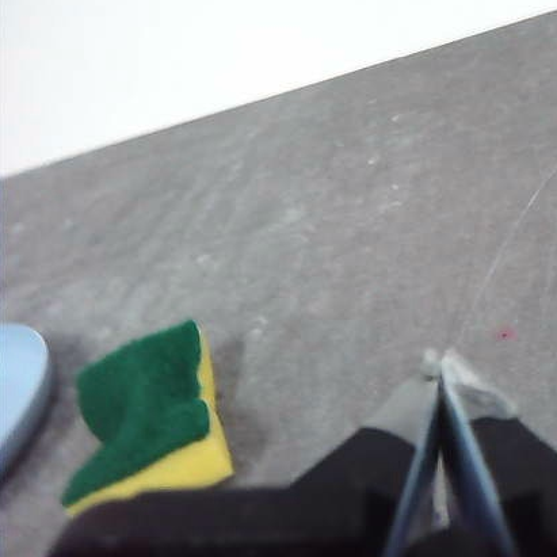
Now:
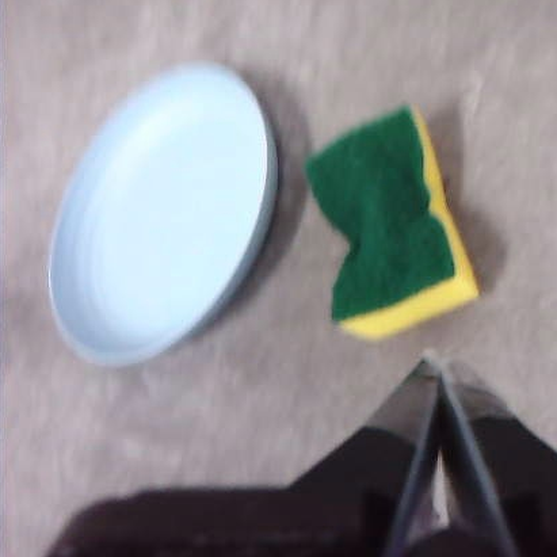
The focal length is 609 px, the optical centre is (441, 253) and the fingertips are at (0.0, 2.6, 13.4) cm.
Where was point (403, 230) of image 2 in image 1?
[164, 406]
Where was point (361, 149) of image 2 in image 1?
[139, 353]
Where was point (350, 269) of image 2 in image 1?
[98, 456]
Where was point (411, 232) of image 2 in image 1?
[172, 408]
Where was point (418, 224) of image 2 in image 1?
[182, 403]
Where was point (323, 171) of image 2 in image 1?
[96, 374]
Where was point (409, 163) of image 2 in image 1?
[186, 360]
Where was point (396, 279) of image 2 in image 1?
[145, 445]
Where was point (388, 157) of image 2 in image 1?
[165, 356]
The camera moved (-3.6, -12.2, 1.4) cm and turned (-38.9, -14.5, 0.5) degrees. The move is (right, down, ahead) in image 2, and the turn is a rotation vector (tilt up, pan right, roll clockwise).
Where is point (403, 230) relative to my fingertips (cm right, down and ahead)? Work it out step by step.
Match in image 1: (164, 406)
Lens distortion: small
With the camera's turn undone = (164, 406) rotated by (38.9, 14.5, -0.5) degrees = (327, -24)
Parallax in y = -24 − 230 = -254 px
Pixels from centre = -24 − 253 = -277 px
Depth = (focal length × move down − pixels from centre × move ahead) ÷ parallax = (609 × (-12.2) − (-277) × 1.4) ÷ (-254) = (-7429.8 − (-387.8)) ÷ (-254) = -7042 ÷ (-254) = 27.7 cm
Right of the camera = (x − centre x) × depth ÷ focal length = (403 − 441) × 27.7 ÷ 609 = -1.7 cm
Down from the camera = (y − centre y) × depth ÷ focal length = (230 − 253) × 27.7 ÷ 609 = -1.0 cm
From the fingertips = (right, down, depth) − fingertips = (-1.7, -1.0, 27.7) − (0.0, 2.6, 13.4) = (-1.7, -3.6, 14.3) cm
Is that point where the fingertips would close? no
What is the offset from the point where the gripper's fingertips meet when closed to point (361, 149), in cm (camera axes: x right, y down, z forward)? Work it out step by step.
Match in image 1: (139, 353)
Lens distortion: small
With the camera's turn undone = (139, 353) rotated by (38.9, 14.5, -0.5) degrees = (292, -81)
Parallax in y = -81 − 149 = -230 px
Pixels from centre = -81 − 253 = -334 px
Depth = (focal length × move down − pixels from centre × move ahead) ÷ parallax = (609 × (-12.2) − (-334) × 1.4) ÷ (-230) = (-7429.8 − (-467.6)) ÷ (-230) = -6962.2 ÷ (-230) = 30.3 cm
Right of the camera = (x − centre x) × depth ÷ focal length = (361 − 441) × 30.3 ÷ 609 = -4.0 cm
Down from the camera = (y − centre y) × depth ÷ focal length = (149 − 253) × 30.3 ÷ 609 = -5.2 cm
From the fingertips = (right, down, depth) − fingertips = (-4.0, -5.2, 30.3) − (0.0, 2.6, 13.4) = (-4.0, -7.8, 16.9) cm
Is that point where the fingertips would close? no
